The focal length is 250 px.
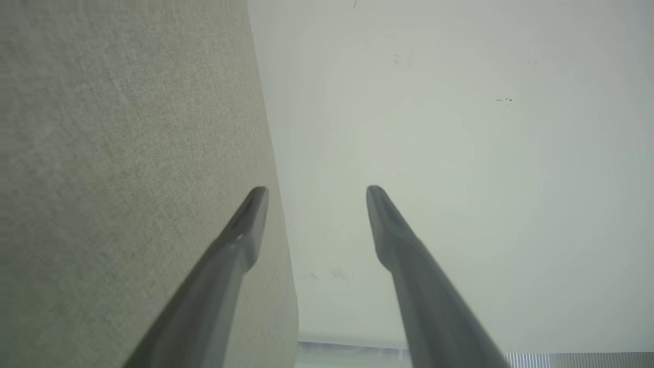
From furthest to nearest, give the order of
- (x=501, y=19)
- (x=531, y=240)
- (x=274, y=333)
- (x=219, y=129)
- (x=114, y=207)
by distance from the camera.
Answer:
(x=531, y=240)
(x=501, y=19)
(x=274, y=333)
(x=219, y=129)
(x=114, y=207)

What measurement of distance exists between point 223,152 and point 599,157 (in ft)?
3.003

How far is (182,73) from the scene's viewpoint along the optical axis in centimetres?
18.3

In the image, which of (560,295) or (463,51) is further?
(560,295)

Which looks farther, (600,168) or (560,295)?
(560,295)

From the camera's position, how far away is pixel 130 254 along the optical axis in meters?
0.144

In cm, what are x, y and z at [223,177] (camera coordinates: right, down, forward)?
(-9.9, 0.0, 24.4)

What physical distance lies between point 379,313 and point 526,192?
714mm

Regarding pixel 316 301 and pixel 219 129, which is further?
pixel 316 301

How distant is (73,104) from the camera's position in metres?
0.111

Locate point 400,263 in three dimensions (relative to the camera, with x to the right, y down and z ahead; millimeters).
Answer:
(22, 25, 72)

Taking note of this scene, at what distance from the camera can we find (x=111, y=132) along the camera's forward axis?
130 mm

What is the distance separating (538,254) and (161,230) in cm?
102.7

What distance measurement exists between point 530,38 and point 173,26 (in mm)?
663

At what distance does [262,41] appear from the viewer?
545mm

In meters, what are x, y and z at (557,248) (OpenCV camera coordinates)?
(0.743, 0.228, 0.760)

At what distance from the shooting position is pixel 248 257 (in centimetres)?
8.1

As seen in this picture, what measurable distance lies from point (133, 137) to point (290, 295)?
48.5 cm

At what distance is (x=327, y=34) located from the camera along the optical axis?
20.81 inches

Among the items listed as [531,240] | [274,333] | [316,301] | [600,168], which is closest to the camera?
[274,333]

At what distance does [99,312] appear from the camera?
12.8 centimetres

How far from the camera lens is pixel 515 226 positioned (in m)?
0.755

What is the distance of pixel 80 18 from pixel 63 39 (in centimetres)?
1.5
